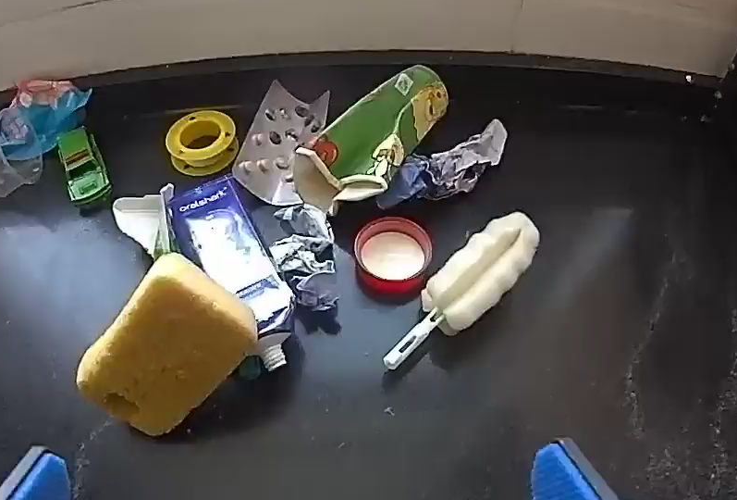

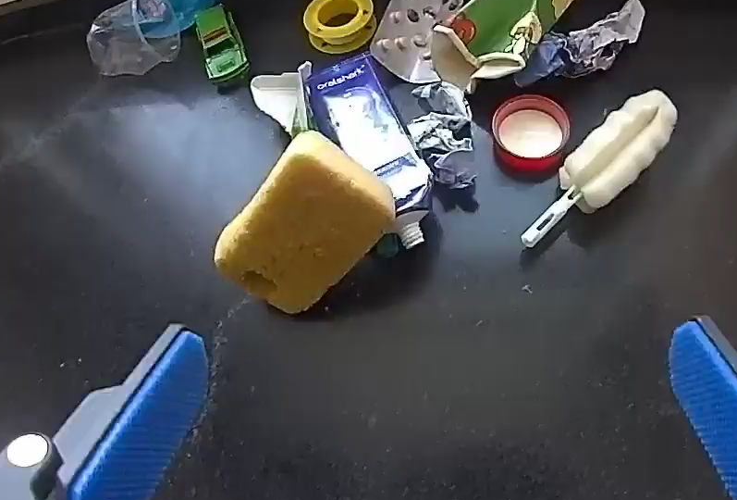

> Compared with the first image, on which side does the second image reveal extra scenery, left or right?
Left.
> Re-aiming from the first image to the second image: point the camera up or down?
Down.
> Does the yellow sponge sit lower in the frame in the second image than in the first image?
No.
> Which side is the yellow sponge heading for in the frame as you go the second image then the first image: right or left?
Left.
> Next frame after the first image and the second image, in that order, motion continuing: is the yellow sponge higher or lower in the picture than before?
Higher.
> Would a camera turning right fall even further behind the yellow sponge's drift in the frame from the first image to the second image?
No.
